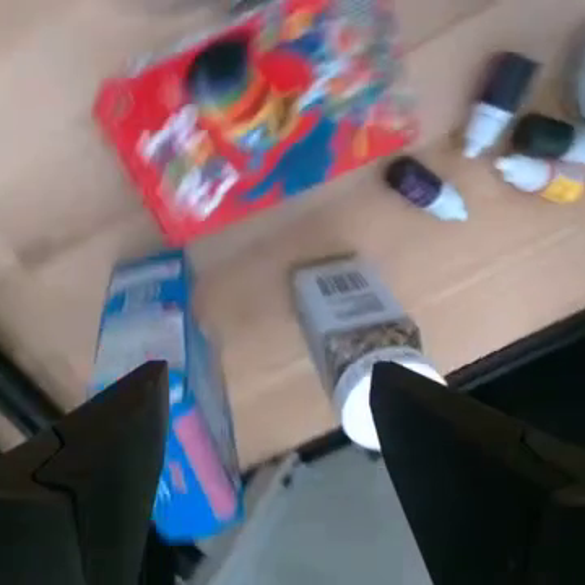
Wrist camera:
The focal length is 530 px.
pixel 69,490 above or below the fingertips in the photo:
Below
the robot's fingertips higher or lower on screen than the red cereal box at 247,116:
Lower
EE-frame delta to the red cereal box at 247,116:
Left 0.00 m, up 0.05 m, forward 0.14 m
